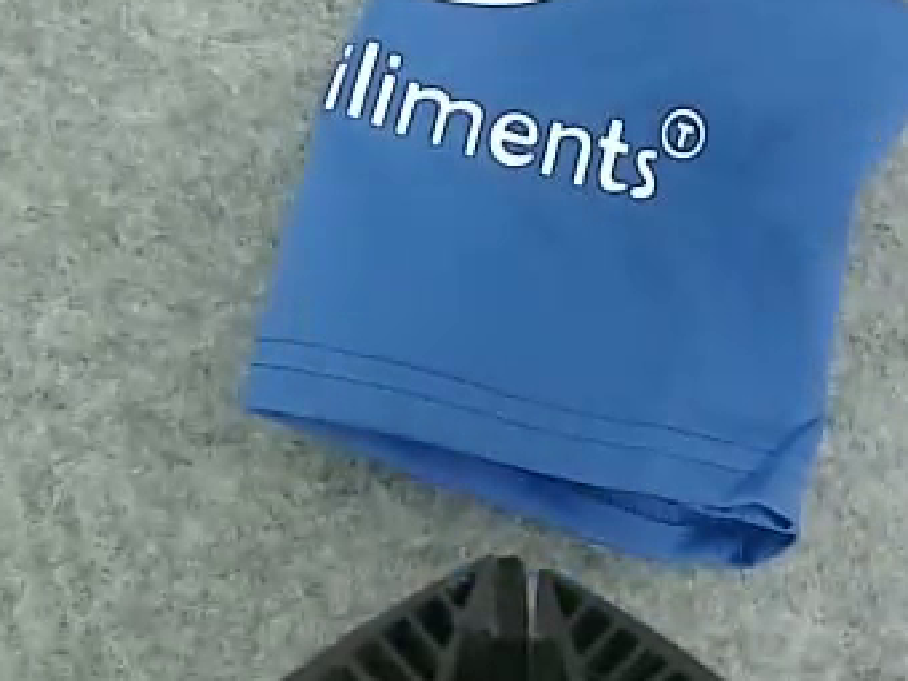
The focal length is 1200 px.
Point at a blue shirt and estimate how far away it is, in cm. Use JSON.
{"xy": [583, 292], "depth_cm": 28.2}
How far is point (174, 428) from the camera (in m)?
0.283
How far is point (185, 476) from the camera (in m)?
0.283
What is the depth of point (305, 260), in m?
0.269
